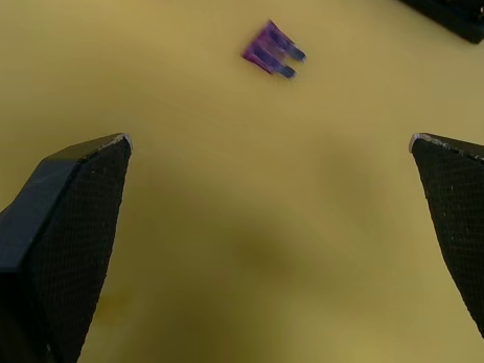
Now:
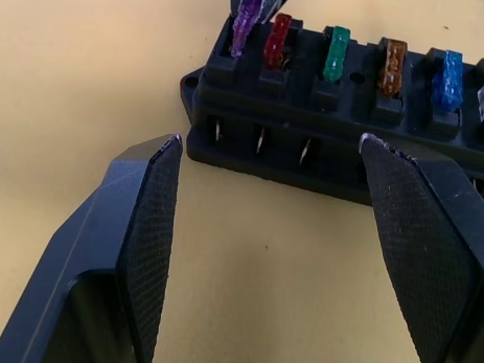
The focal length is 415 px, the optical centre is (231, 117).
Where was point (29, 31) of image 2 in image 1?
out of view
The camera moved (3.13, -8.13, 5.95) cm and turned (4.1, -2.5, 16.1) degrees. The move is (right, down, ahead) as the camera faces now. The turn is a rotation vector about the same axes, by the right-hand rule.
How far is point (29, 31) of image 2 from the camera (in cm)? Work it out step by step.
Same point in image 1: out of view, so can't triangulate
Estimated depth ≈ 16.4 cm
